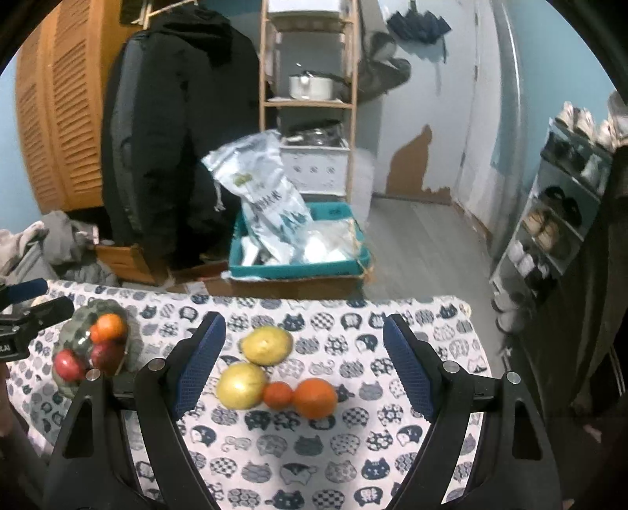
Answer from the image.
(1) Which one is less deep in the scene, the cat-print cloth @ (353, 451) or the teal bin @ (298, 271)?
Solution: the cat-print cloth
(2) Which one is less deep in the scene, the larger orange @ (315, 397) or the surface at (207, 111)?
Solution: the larger orange @ (315, 397)
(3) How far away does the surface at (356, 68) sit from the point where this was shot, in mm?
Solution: about 569mm
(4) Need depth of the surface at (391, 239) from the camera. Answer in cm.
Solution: about 129cm
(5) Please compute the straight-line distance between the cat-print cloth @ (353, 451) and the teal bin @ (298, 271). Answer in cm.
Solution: about 41cm
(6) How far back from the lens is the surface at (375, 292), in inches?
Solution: about 39in
